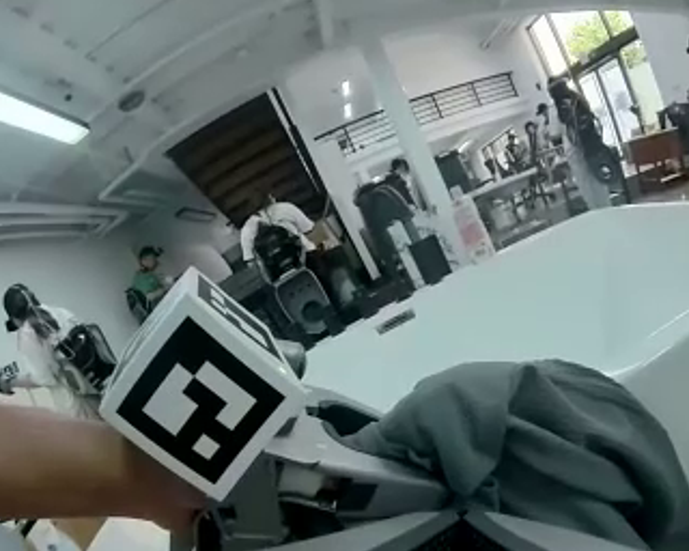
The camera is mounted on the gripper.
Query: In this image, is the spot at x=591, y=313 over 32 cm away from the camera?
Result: Yes.
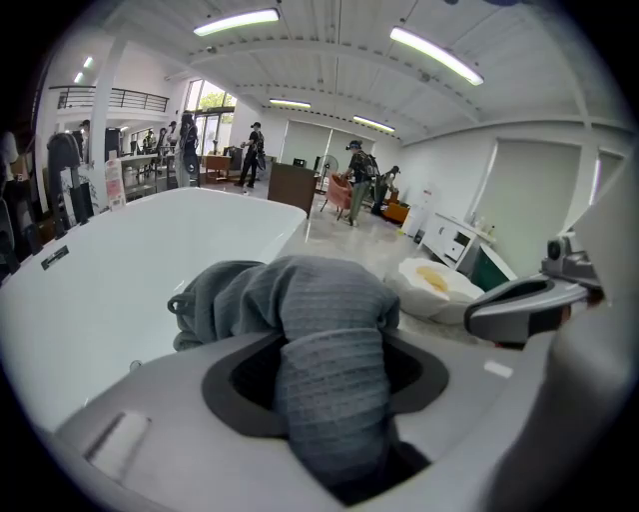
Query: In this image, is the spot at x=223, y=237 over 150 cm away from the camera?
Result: No.
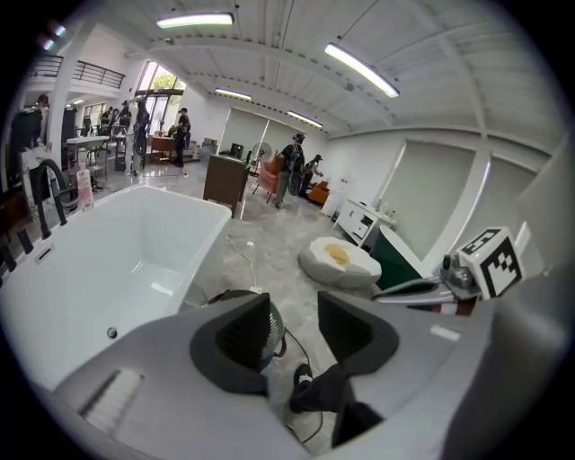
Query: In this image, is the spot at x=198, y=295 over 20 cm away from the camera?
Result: Yes.
